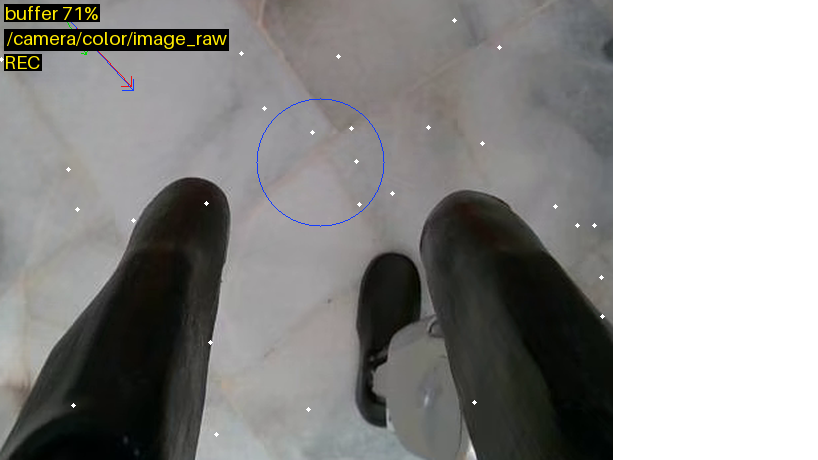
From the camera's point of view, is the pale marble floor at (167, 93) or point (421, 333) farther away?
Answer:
pale marble floor at (167, 93)
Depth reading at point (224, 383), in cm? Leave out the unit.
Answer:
65.3
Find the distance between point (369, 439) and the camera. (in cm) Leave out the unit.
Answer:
64.5
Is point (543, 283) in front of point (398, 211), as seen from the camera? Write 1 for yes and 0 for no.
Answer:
1
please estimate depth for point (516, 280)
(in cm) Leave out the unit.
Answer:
7.5
